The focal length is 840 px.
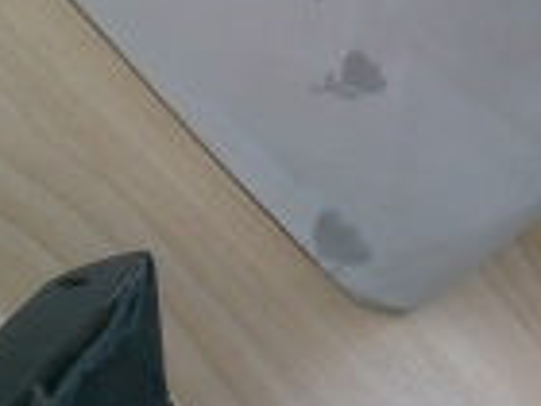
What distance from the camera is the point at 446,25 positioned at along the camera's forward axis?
6.40 inches

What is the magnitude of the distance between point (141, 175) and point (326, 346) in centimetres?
7.1

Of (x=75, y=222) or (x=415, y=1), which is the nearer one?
(x=415, y=1)

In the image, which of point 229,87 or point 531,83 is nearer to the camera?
point 531,83

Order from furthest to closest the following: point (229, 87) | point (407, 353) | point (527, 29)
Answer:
point (407, 353) > point (229, 87) > point (527, 29)

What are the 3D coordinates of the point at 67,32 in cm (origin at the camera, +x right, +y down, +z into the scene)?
(-5.8, -5.0, 26.2)

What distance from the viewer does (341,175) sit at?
0.697 feet

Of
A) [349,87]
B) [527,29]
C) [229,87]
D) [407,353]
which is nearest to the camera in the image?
[527,29]

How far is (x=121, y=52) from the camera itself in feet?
0.84

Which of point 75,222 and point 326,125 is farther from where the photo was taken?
point 75,222

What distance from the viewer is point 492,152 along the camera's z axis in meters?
0.18

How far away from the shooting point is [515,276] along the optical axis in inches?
10.58

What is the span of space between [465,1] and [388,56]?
26 millimetres

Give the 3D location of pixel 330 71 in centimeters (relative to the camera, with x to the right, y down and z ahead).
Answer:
(1.4, -3.0, 19.2)

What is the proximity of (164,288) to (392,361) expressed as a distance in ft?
0.22

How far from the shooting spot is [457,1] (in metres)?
0.16

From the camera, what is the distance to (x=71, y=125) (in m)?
0.25

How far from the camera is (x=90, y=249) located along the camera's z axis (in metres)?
0.23

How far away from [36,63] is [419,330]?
0.14 m

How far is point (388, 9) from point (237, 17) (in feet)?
0.15

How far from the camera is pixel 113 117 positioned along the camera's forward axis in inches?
9.97

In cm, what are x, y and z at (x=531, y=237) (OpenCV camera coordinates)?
(9.0, 1.2, 27.9)

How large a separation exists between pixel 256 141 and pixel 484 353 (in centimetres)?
9.6
